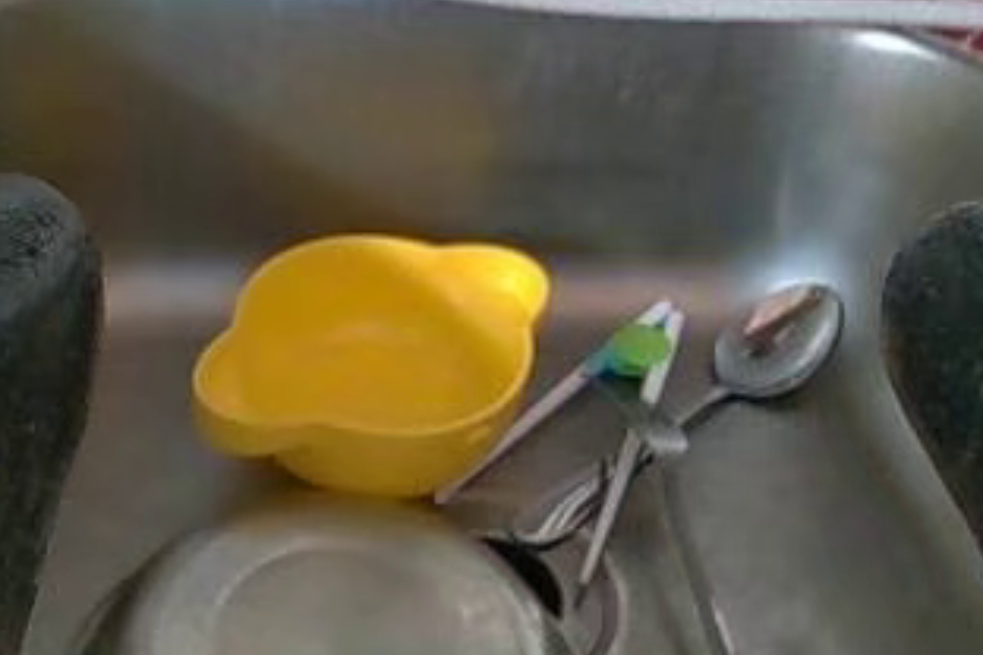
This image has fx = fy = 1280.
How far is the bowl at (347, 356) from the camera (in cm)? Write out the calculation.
True span ~ 10.3 cm
Endpoints: (219, 337), (524, 384)
Span in the image = sqrt((524 - 219)**2 + (384 - 337)**2) = 309 px
Distance from the camera = focal length * true span / span in the image = 1280 * 10.3 / 309 = 42.7 cm
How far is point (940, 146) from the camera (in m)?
0.470
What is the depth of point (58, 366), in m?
0.091
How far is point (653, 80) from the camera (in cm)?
47.9
